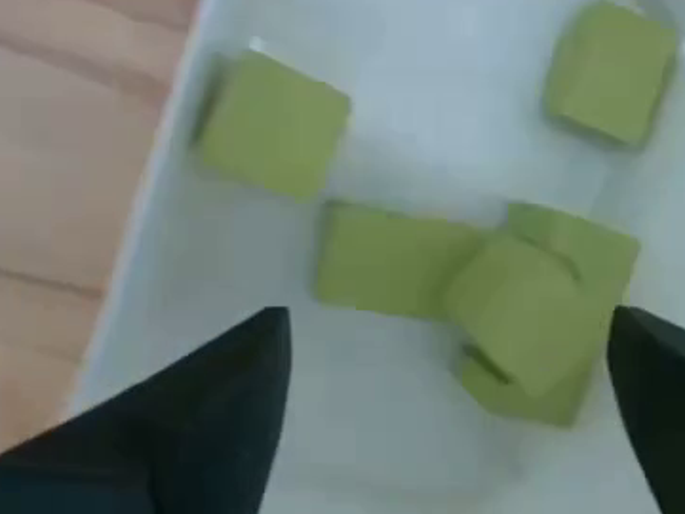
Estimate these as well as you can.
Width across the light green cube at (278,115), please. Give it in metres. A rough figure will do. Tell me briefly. Close to 0.03m.
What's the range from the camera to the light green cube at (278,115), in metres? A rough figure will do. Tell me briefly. 0.16m, roughly.
